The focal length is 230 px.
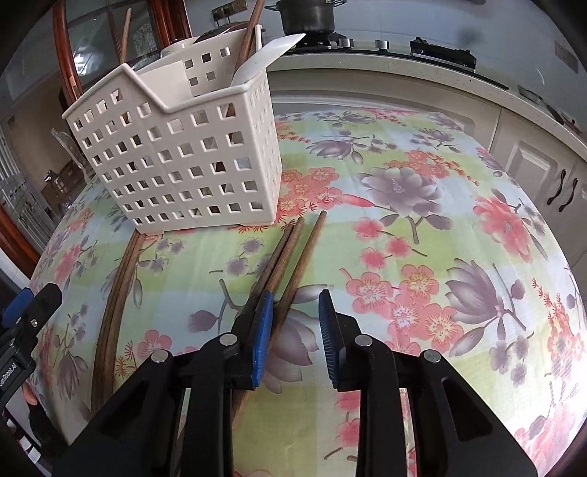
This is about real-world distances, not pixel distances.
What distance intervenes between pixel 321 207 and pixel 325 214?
1.2cm

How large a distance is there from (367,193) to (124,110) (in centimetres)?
20.0

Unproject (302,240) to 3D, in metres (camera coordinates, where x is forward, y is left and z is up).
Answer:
(0.164, -0.005, 0.001)

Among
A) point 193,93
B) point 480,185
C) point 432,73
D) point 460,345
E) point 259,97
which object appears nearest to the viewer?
point 460,345

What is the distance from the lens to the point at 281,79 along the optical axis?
1.651 feet

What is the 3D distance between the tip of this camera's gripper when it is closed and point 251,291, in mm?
33

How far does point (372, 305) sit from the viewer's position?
0.417 feet

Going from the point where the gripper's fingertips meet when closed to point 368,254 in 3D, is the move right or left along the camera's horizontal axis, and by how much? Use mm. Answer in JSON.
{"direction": "right", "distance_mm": 49}

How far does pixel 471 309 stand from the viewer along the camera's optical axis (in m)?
0.111

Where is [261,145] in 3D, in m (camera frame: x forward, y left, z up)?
(0.131, 0.021, 0.060)

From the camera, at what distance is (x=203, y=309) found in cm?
13.9

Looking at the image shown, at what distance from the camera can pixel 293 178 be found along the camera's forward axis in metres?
0.217

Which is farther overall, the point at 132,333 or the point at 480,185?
the point at 480,185

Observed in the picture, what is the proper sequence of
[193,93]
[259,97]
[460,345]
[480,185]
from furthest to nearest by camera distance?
[480,185]
[193,93]
[259,97]
[460,345]

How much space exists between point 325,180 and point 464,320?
0.552 ft

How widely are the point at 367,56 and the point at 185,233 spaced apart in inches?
19.81

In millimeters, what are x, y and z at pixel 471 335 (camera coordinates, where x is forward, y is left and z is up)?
(101, -111, -58)

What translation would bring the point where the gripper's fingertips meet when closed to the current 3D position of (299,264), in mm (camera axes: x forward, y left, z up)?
(21, -2, 22)

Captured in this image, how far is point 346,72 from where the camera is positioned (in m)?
0.419

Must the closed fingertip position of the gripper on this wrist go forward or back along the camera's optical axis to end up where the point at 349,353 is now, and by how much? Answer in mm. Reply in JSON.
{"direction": "back", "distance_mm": 55}

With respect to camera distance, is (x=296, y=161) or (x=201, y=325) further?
(x=296, y=161)

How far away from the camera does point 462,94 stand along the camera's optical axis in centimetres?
31.5

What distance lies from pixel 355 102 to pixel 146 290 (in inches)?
22.97

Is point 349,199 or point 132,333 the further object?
point 349,199

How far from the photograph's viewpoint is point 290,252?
15.5cm

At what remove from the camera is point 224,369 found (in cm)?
6.4

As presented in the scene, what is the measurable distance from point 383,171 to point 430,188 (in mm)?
50
